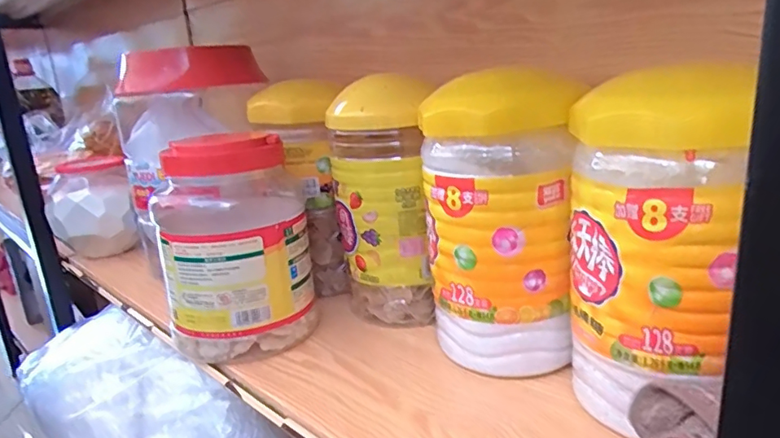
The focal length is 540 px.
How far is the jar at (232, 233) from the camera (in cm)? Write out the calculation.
Endpoints: (204, 134), (244, 354)
Actual size ≈ 23.7 cm
Apparent size = √((244 - 204)² + (354 - 134)²) = 224 px
Distance = focal length × actual size / apparent size = 540 × 23.7 / 224 = 57.1 cm
